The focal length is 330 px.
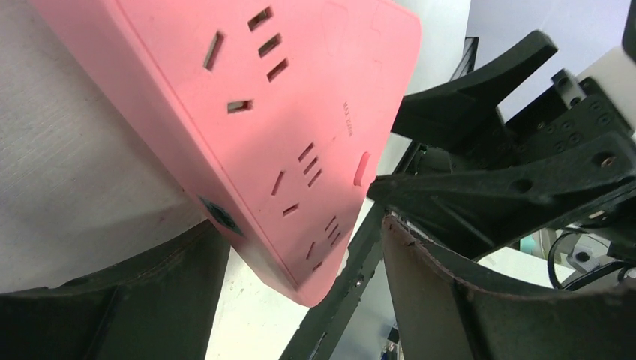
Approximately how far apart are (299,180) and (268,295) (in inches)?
5.81

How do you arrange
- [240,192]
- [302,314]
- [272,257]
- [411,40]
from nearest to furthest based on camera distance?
[240,192]
[272,257]
[411,40]
[302,314]

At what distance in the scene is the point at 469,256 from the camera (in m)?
0.20

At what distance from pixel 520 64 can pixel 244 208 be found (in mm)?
203

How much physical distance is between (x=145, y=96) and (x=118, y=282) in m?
0.04

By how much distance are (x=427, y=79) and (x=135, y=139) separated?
374 mm

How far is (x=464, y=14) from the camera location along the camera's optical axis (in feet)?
1.52

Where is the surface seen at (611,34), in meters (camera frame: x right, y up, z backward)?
(0.437, 0.222, -0.475)

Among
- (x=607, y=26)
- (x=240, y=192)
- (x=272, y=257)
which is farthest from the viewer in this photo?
(x=607, y=26)

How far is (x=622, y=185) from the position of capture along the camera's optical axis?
0.459ft

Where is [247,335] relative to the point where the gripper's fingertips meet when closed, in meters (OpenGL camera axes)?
(-0.041, -0.085, -0.067)

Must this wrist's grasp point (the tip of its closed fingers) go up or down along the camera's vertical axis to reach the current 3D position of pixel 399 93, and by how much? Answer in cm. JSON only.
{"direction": "up", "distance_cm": 5.7}

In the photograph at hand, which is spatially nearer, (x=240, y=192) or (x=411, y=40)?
(x=240, y=192)

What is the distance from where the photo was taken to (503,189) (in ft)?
0.54

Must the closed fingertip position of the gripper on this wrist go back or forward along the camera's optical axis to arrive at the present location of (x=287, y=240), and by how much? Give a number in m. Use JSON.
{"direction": "back", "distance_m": 0.041}

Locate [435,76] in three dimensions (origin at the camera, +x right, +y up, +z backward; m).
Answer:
(0.158, 0.143, -0.429)

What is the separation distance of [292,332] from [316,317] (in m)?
0.04

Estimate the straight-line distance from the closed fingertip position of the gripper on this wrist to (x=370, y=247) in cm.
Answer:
26.5

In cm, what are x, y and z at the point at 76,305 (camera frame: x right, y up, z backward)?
(-4.1, -2.1, -5.5)

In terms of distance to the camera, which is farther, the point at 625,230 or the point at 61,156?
the point at 625,230

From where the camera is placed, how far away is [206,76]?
0.214ft

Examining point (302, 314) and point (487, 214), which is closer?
point (487, 214)

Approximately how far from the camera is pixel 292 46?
81 mm

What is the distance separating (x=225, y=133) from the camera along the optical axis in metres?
0.07

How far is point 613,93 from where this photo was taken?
17.2 centimetres

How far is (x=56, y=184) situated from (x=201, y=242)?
0.05 metres

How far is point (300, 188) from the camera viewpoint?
10.4 centimetres
